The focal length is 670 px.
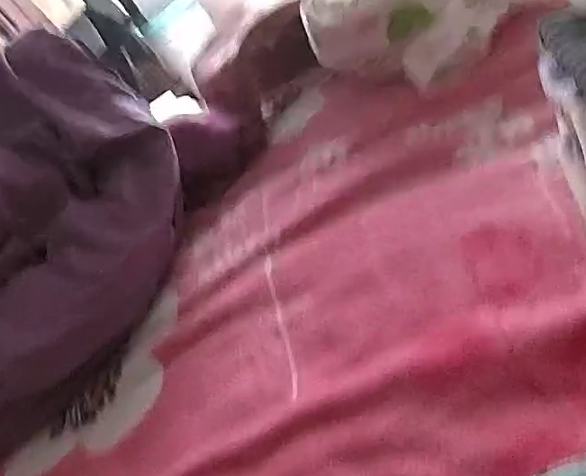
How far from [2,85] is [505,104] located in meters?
0.50

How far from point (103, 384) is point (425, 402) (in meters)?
0.33

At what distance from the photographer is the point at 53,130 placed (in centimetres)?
63.2

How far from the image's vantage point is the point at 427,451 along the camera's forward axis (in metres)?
0.31

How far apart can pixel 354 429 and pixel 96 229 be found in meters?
0.34

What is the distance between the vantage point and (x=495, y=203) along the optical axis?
1.393 ft

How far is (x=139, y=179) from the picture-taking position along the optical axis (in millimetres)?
624

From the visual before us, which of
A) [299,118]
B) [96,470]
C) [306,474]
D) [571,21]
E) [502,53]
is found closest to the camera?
[306,474]

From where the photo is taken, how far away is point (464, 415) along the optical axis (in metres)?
0.31

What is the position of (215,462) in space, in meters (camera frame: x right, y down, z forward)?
(-0.044, 0.133, 0.383)

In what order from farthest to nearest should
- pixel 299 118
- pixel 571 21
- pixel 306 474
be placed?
pixel 299 118, pixel 571 21, pixel 306 474

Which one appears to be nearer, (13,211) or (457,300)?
(457,300)

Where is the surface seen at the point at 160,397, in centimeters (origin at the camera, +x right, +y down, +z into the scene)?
(-10.0, 12.1, 49.2)

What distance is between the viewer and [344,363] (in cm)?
39.4

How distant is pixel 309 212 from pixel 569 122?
23.4cm

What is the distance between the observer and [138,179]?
62.4 cm

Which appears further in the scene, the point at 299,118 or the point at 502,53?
the point at 299,118

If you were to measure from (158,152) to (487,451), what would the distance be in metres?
0.45

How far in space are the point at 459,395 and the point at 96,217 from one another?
0.39 meters

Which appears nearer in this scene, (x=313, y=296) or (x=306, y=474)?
(x=306, y=474)

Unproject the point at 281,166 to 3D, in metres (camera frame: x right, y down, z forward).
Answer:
(-0.011, -0.071, 0.672)

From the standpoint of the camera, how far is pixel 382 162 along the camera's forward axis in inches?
21.60

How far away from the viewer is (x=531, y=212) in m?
0.40
